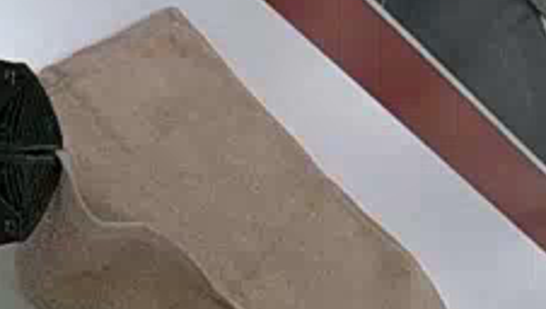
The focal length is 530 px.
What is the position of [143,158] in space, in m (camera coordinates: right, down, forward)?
(-0.089, 0.002, 0.353)

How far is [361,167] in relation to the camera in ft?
1.711

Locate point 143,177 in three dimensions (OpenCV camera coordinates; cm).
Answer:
(-8.7, 1.5, 34.6)

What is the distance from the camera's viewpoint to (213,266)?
13.53 inches

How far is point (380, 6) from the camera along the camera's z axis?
125.08 inches

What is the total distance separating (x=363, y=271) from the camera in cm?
43.5

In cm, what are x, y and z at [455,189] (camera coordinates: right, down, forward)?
(21.1, 4.1, 62.4)

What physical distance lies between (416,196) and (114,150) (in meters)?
0.340

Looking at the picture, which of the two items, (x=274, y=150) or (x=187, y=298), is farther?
(x=274, y=150)

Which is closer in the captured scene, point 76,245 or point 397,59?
point 76,245

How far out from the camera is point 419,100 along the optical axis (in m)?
2.823

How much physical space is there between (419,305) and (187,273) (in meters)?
0.237

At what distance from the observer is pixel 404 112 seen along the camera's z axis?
8.601 feet

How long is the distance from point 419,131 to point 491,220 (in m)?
2.037

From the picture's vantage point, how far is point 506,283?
0.591 m

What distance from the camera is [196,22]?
0.471 meters

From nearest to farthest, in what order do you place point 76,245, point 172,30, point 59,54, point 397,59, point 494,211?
1. point 76,245
2. point 59,54
3. point 172,30
4. point 494,211
5. point 397,59

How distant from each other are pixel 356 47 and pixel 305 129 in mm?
2270

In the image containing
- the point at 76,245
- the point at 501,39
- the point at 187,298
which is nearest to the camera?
the point at 76,245

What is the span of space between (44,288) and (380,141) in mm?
396

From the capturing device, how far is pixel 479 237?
0.606 meters

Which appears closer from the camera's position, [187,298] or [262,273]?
[187,298]

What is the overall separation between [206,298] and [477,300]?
1.088ft
